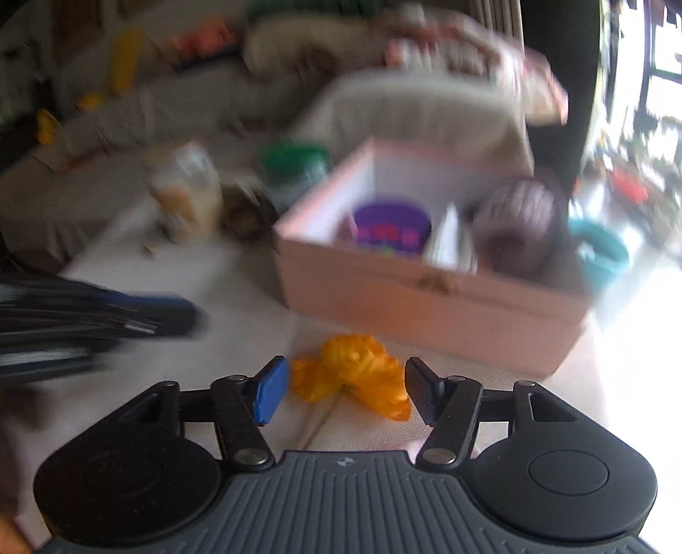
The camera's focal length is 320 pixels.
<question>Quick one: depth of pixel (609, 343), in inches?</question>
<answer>Along the camera's viewing axis, pixel (609, 343) is 8.0 inches out.</answer>
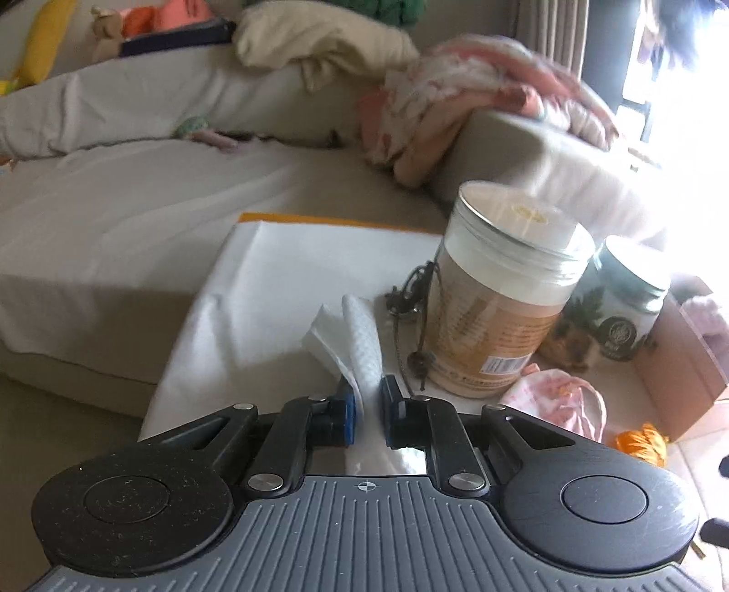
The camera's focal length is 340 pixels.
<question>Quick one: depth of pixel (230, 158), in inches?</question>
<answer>Along the camera's viewing axis, pixel (230, 158) is 24.2 inches out.</answer>
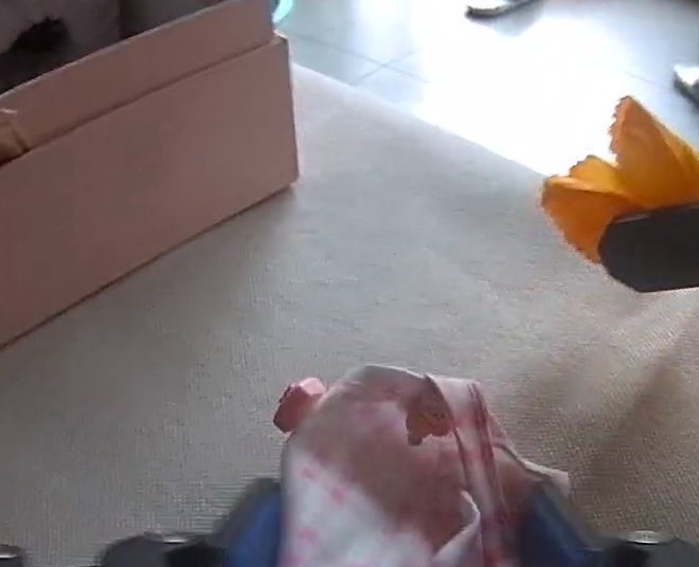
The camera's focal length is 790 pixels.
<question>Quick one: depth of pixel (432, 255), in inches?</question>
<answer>Along the camera's viewing axis, pixel (432, 255) is 9.1 inches out.</answer>
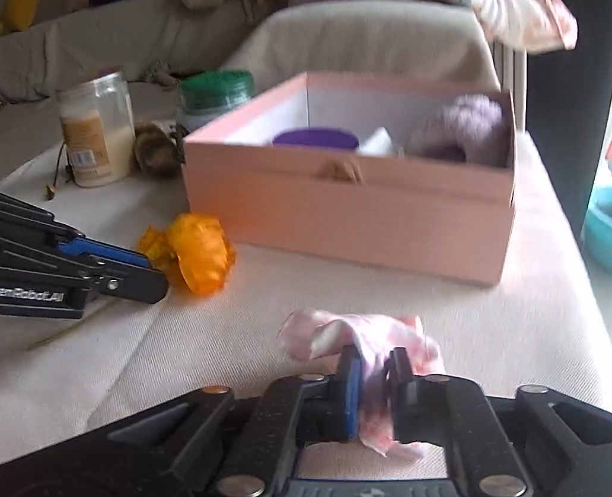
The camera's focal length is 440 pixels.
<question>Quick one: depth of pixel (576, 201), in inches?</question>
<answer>Along the camera's viewing axis, pixel (576, 201) is 39.5 inches out.</answer>
